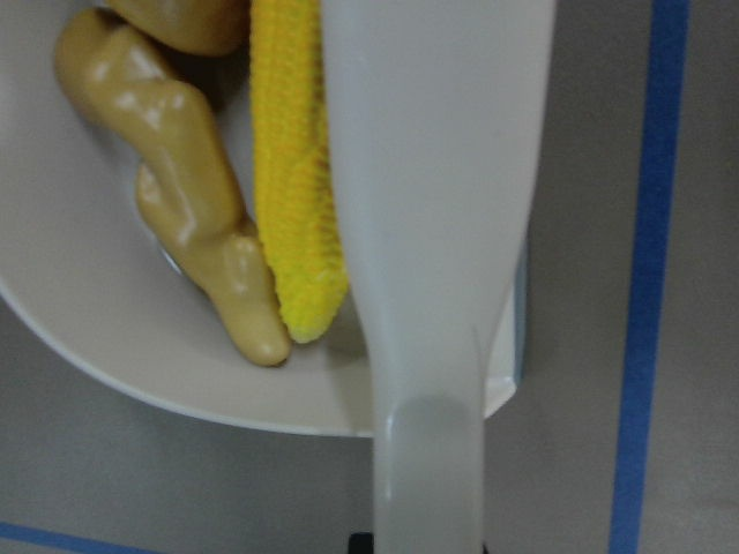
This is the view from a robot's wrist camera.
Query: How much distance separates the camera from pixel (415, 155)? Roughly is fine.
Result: 10 centimeters
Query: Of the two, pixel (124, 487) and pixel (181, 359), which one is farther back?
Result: pixel (124, 487)
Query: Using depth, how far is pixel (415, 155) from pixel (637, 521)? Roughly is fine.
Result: 17 centimeters
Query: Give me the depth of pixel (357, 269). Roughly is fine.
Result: 11 centimeters
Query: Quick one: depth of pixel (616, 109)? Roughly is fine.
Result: 16 centimeters
